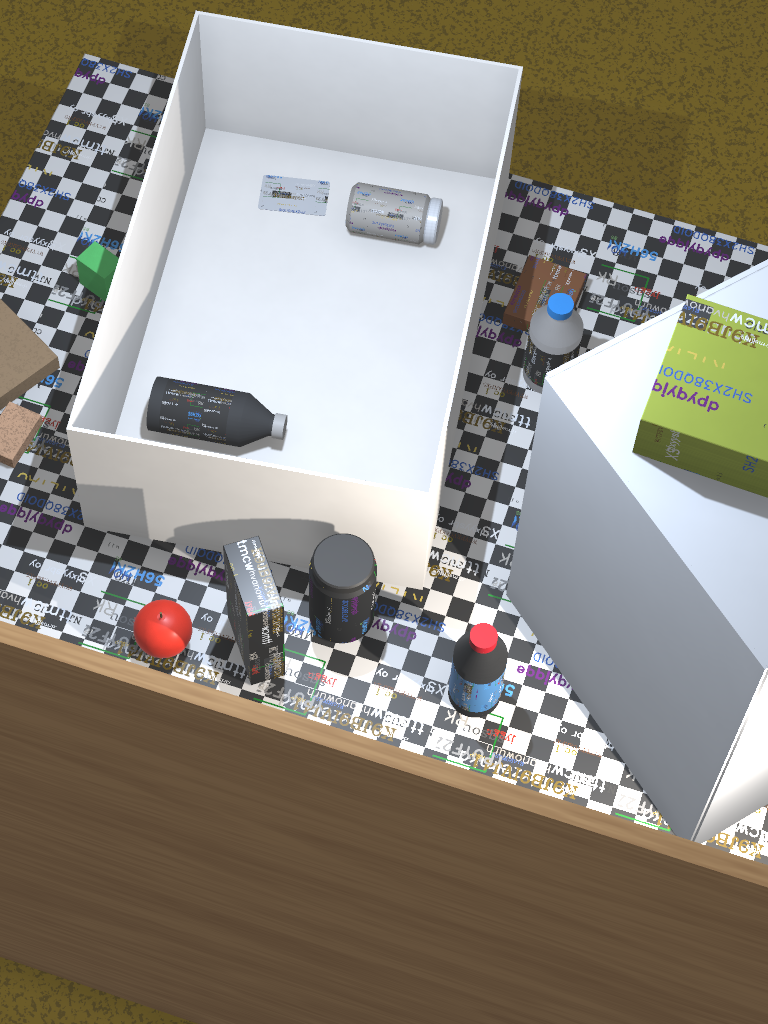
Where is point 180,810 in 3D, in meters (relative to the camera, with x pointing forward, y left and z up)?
(2.233, 0.206, -0.303)

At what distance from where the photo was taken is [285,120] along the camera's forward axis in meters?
2.792

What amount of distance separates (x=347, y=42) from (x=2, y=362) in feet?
1.849

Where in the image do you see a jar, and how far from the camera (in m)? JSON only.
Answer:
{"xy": [393, 214], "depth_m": 2.712}

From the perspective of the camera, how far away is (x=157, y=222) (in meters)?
2.633

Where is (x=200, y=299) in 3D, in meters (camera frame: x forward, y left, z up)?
(2.710, 0.226, 0.262)

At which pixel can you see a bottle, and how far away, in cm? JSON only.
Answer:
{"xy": [551, 339], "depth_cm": 256.7}

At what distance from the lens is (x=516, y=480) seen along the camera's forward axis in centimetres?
260.4

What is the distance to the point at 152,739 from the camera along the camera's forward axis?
208.6 centimetres

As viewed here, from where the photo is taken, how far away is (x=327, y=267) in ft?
8.986

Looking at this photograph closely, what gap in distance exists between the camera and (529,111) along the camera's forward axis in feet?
12.140

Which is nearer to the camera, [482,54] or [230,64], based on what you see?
[230,64]

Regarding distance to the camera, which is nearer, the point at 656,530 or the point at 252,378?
the point at 656,530

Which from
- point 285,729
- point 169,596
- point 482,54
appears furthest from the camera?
point 482,54

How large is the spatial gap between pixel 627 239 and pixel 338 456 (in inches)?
19.13

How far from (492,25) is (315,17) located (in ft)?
1.000

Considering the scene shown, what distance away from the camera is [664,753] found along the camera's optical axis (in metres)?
2.310

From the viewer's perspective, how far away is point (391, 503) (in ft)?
7.767

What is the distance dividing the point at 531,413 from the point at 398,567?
0.946 ft
